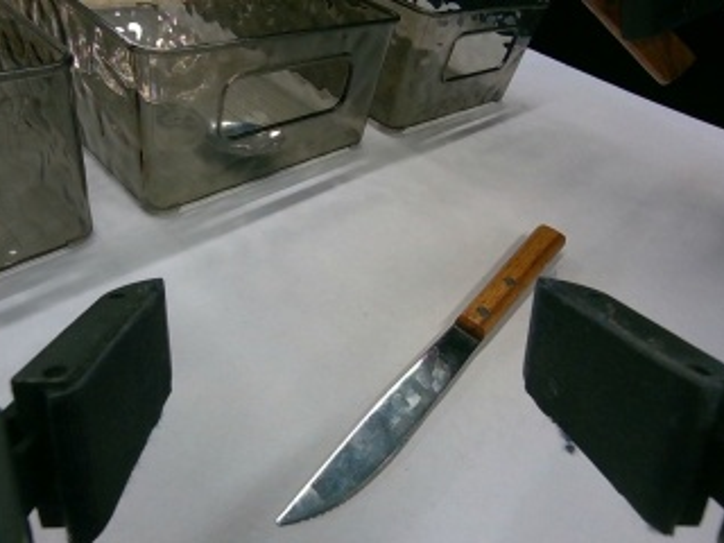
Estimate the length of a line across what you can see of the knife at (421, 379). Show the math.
Actual size ≈ 1.5 cm
Edges: (408, 368), (440, 396)
Size in the image = √((440 - 408)² + (396 - 368)²) = 43 px
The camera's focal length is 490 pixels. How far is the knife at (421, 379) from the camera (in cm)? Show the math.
Distance from the camera = focal length × actual size / size in the image = 490 × 1.5 / 43 = 17.1 cm
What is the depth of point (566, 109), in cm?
41.7
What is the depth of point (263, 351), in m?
0.183
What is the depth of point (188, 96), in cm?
19.5
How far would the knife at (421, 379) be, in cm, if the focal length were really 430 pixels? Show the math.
Distance from the camera = focal length × actual size / size in the image = 430 × 1.5 / 43 = 15.0 cm
